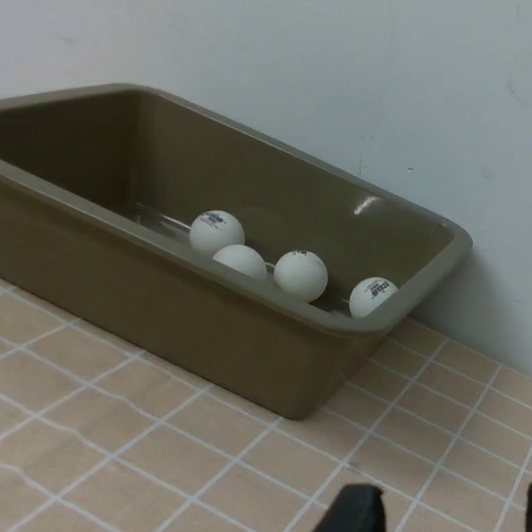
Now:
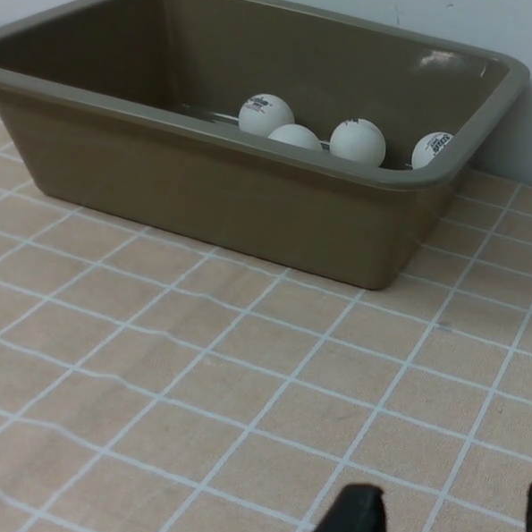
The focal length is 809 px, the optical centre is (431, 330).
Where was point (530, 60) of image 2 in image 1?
[472, 230]
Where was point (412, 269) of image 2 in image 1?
[332, 405]
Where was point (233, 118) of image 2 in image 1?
[185, 226]
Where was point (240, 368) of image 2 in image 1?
[144, 480]
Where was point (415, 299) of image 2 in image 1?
[330, 435]
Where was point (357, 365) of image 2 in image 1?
[262, 494]
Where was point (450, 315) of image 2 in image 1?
[361, 456]
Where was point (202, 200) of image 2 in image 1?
[141, 305]
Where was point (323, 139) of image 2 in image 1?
[269, 262]
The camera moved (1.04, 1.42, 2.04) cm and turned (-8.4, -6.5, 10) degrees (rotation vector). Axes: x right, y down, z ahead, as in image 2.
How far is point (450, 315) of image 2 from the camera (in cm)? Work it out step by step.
In image 1: (361, 456)
Lens distortion: small
Without the rotation = (361, 456) rotated by (8.4, 6.5, -10) degrees = (465, 339)
Shift in y = 339 − 315 = 24 px
Pixels from centre = 339 − 330 = 9 px
Depth = (focal length × move down − pixels from centre × move ahead) ÷ shift = (809 × 1.42 − 9 × 2.04) ÷ 24 = (1148.78 − 18.36) ÷ 24 = 1130.42 ÷ 24 = 47.1 cm
